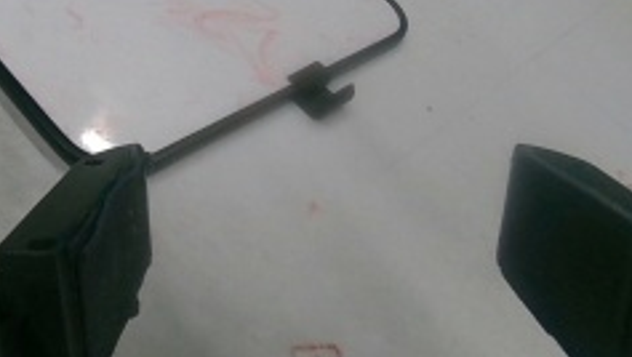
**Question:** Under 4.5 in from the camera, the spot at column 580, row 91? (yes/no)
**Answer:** No

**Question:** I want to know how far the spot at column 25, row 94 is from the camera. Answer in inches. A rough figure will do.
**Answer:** 6 in

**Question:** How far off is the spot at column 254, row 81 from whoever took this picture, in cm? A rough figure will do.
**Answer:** 19 cm

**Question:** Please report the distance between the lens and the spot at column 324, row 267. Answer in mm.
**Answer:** 166 mm

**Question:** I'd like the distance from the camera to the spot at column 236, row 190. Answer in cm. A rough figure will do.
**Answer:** 17 cm

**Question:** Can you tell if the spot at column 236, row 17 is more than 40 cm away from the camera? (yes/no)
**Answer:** No

